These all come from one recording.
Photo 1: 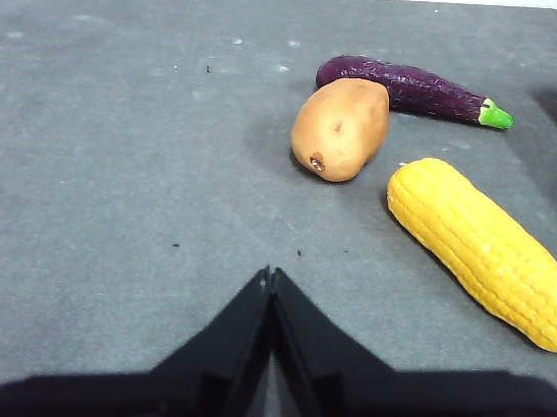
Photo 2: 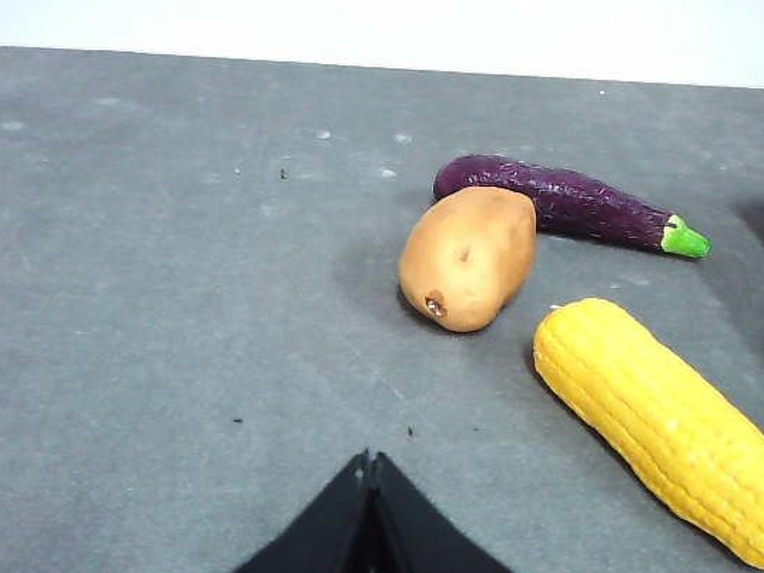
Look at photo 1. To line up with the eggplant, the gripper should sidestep right.
